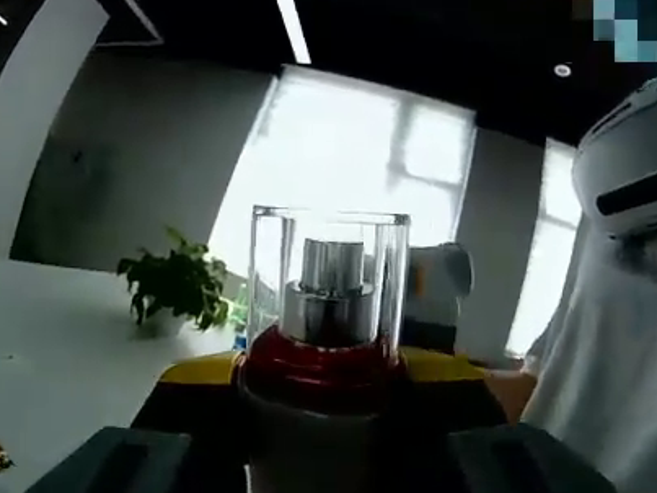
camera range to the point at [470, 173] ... 2.49 meters
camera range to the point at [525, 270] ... 2.36 meters
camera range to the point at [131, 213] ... 2.63 meters
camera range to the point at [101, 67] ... 2.88 meters
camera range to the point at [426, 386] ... 0.08 meters
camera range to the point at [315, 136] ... 2.67 meters
